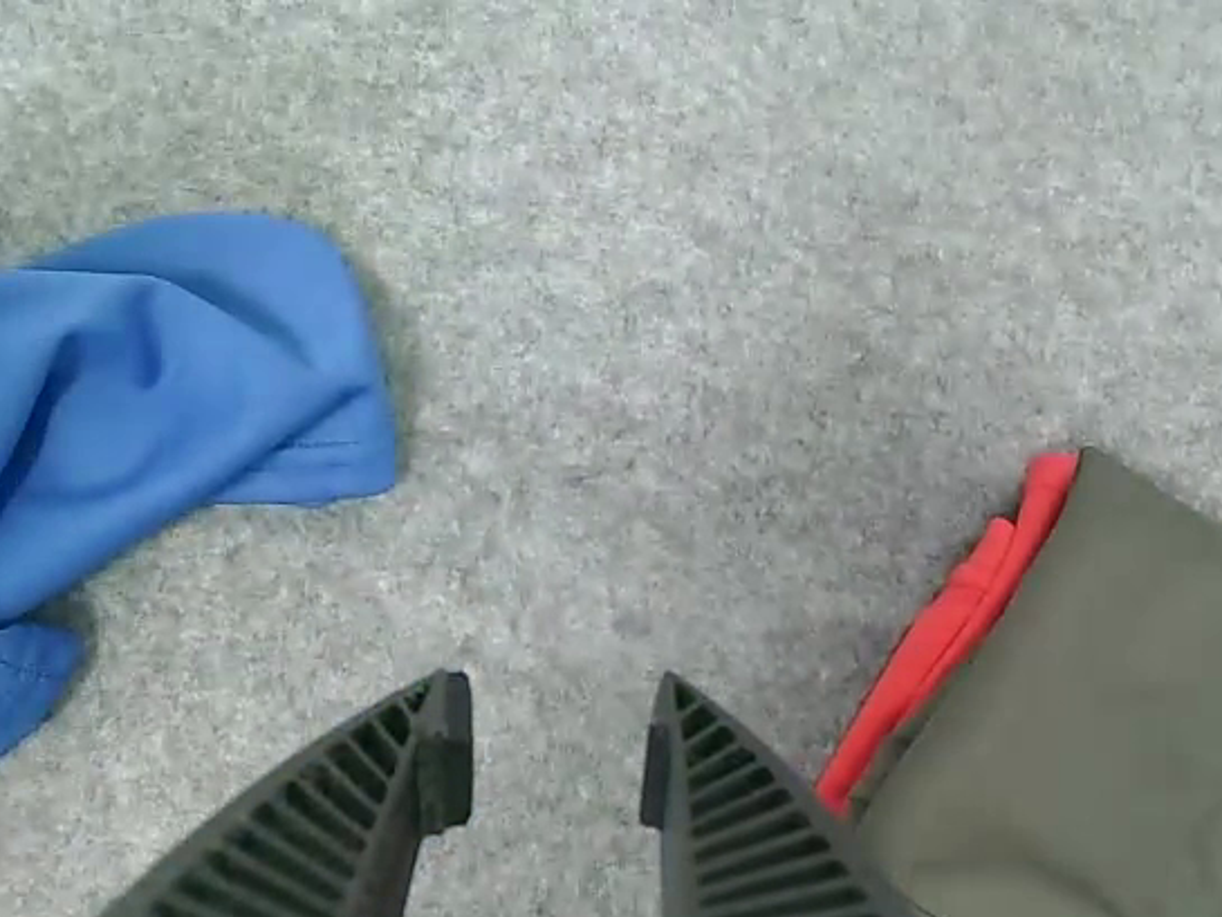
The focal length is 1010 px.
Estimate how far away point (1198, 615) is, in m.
0.306
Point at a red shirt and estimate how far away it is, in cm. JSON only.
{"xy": [936, 651], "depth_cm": 31.7}
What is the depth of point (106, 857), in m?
0.294
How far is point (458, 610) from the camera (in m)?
0.315
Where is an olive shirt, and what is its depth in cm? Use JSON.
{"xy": [1102, 761], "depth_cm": 29.8}
